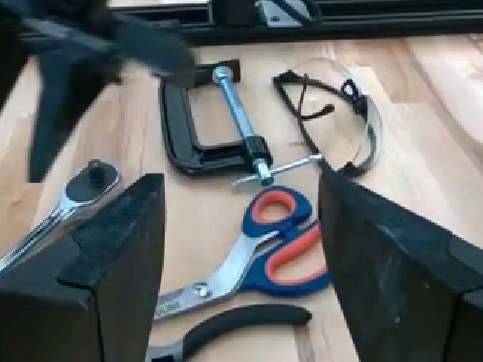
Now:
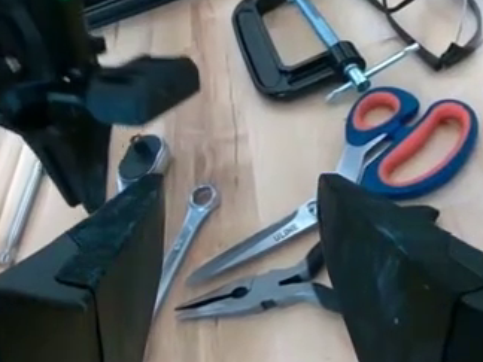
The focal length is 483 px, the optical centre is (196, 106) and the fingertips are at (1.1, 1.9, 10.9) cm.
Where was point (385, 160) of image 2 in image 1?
[273, 256]
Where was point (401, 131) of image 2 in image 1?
[292, 232]
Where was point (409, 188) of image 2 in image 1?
[289, 287]
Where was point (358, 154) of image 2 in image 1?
[251, 245]
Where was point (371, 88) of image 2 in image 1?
[274, 185]
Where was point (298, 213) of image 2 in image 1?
[184, 292]
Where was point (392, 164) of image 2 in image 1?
[279, 261]
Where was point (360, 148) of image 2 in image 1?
[253, 239]
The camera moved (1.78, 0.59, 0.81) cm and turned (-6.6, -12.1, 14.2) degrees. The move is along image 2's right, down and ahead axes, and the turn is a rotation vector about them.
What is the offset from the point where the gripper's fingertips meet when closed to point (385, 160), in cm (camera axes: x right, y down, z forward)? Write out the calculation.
Same point in image 1: (273, 256)
Lens distortion: small
Without the rotation = (273, 256) rotated by (6.6, 12.1, -14.2) degrees = (408, 168)
Disparity in x = 408 - 385 = 23 px
Pixels from centre = 408 - 196 = 212 px
Depth = (focal length * move right - pixels from centre * move ahead) / disparity = (483 * 1.78 - 212 * 0.81) / 23 = (859.74 - 171.72) / 23 = 688.02 / 23 = 29.9 cm
Right of the camera = (x - centre x) * depth / focal length = (385 - 196) * 29.9 / 483 = 11.7 cm
Down from the camera = (y - centre y) * depth / focal length = (160 - 106) * 29.9 / 483 = 3.3 cm
From the fingertips = (right, down, depth) - fingertips = (11.7, 3.3, 29.9) - (1.1, 1.9, 10.9) = (10.6, 1.4, 19.0) cm
Between the fingers? no
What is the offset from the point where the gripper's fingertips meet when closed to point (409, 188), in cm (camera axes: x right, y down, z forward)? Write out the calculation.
Same point in image 1: (289, 287)
Lens distortion: small
Without the rotation = (289, 287) rotated by (6.6, 12.1, -14.2) degrees = (433, 195)
Disparity in x = 433 - 409 = 24 px
Pixels from centre = 433 - 196 = 237 px
Depth = (focal length * move right - pixels from centre * move ahead) / disparity = (483 * 1.78 - 237 * 0.81) / 24 = (859.74 - 191.97) / 24 = 667.77 / 24 = 27.8 cm
Right of the camera = (x - centre x) * depth / focal length = (409 - 196) * 27.8 / 483 = 12.3 cm
Down from the camera = (y - centre y) * depth / focal length = (188 - 106) * 27.8 / 483 = 4.7 cm
From the fingertips = (right, down, depth) - fingertips = (12.3, 4.7, 27.8) - (1.1, 1.9, 10.9) = (11.2, 2.8, 16.9) cm
Between the fingers? no
